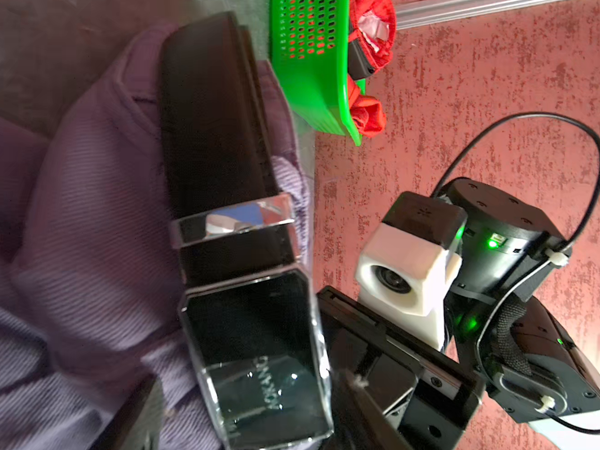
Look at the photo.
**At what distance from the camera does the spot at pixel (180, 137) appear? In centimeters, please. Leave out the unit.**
10.1

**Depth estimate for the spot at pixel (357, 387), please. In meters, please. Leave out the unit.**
0.088

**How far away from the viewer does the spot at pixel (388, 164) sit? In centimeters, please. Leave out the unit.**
72.5

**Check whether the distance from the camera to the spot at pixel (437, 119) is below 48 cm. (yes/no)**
No.

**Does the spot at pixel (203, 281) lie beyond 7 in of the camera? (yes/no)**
No.

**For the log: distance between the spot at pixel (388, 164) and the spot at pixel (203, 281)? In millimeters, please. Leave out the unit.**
688

